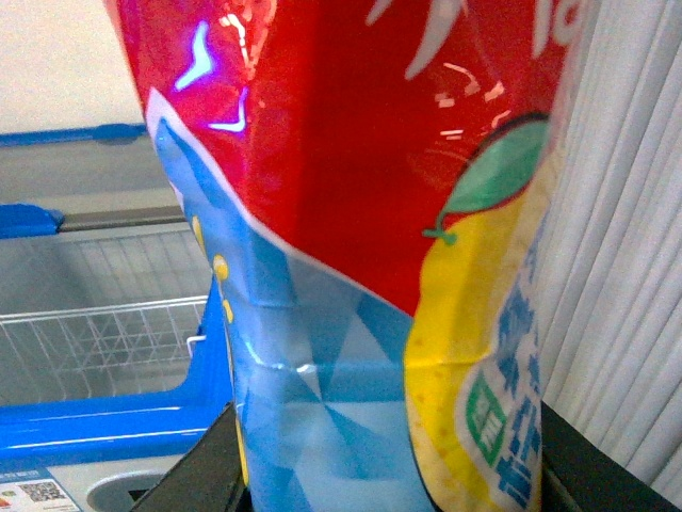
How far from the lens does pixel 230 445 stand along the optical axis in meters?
0.07

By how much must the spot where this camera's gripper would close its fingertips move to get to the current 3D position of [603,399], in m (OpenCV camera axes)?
(0.348, 0.165, 0.469)

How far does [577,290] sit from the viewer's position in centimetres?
60.4

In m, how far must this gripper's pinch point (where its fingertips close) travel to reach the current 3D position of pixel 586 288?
0.58

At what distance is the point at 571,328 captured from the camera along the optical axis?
0.63 meters

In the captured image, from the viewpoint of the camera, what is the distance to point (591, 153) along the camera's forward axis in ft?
1.75

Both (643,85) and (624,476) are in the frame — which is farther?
(643,85)

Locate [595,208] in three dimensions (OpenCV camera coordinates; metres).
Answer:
(0.327, -0.068, 0.543)

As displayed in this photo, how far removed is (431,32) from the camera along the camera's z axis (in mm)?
48

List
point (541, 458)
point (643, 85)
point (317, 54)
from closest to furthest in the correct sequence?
point (317, 54) < point (541, 458) < point (643, 85)

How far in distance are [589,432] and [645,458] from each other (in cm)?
10.1

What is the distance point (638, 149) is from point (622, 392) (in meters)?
0.30

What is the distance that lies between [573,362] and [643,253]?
222mm

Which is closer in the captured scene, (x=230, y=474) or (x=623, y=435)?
(x=230, y=474)

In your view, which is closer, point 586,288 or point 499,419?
point 499,419

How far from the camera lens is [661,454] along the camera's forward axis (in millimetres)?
482

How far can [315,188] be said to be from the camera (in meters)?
0.05

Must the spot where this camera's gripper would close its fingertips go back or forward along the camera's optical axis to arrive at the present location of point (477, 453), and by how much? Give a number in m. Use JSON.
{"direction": "back", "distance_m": 0.041}

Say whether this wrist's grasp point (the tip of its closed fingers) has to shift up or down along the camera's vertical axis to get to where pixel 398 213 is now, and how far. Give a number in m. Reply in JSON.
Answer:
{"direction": "up", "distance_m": 0.028}

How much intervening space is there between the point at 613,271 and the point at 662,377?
0.13 metres

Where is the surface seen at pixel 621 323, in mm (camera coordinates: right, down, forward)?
(347, 78, 521)

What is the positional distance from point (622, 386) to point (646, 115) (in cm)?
32.5

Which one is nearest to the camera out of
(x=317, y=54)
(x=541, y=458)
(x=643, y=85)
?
(x=317, y=54)

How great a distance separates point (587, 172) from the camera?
0.55m

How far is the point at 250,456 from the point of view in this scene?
2.50 inches

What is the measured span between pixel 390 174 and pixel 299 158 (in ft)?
0.04

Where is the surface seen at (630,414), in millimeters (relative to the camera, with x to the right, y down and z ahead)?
(359, 190, 522)
